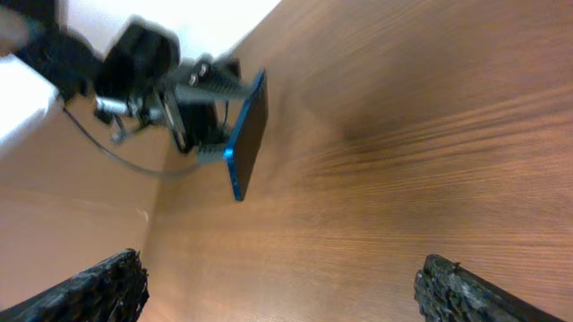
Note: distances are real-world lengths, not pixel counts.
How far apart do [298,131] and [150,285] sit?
0.589 m

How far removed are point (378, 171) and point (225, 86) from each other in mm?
176

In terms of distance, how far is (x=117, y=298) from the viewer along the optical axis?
8.1 centimetres

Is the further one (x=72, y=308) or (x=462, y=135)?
(x=462, y=135)

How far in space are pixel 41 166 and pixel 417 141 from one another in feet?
3.164

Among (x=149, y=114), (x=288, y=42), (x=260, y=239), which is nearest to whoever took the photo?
(x=149, y=114)

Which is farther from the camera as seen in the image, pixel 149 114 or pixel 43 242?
pixel 43 242

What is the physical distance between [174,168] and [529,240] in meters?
0.830

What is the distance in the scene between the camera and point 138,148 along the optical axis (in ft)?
3.169

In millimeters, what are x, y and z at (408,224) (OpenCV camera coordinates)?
(106, 55, 247)

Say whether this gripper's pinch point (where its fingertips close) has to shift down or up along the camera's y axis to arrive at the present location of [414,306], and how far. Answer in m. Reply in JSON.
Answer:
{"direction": "down", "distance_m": 0.079}

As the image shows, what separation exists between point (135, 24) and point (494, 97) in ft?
1.291

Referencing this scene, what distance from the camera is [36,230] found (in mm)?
767

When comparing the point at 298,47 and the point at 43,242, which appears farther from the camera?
the point at 43,242

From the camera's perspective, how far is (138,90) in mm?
329

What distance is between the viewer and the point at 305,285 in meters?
0.319

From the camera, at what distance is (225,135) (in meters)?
0.374

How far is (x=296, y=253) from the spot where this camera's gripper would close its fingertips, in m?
0.261

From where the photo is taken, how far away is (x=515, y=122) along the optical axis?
0.206 metres

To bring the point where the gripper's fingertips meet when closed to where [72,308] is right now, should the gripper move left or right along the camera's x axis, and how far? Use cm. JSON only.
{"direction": "left", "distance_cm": 4.8}

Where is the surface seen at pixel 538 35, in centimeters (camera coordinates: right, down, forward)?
(18.6, -9.1, 21.1)

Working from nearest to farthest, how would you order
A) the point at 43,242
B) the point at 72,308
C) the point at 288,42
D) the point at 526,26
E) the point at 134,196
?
the point at 72,308 < the point at 526,26 < the point at 288,42 < the point at 43,242 < the point at 134,196

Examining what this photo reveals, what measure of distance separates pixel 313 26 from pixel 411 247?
37.2 centimetres

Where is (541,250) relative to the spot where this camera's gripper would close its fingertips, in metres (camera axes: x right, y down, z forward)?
(0.157, 0.021, 0.081)

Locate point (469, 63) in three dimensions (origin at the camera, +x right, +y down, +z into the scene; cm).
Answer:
(15.8, -8.2, 24.5)

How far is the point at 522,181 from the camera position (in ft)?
0.634

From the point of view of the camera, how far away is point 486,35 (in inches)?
9.47
